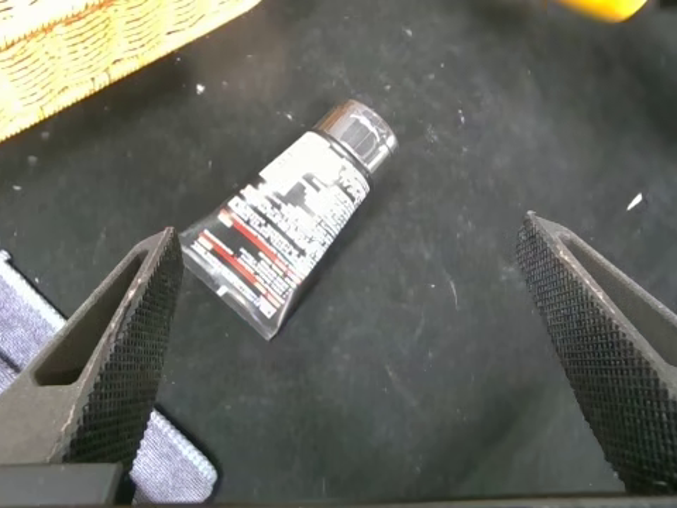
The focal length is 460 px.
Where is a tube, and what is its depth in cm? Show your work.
Location: (257, 246)
Opposite edges: (219, 294), (380, 117)
Span in pixels = √((380 - 219)² + (294 - 117)²) = 239 px
True span ≈ 13.1 cm
Distance = focal length × true span / span in pixels = 460 × 13.1 / 239 = 25.2 cm
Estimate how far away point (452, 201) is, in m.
0.296
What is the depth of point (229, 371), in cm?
23.8
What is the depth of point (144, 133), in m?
0.261
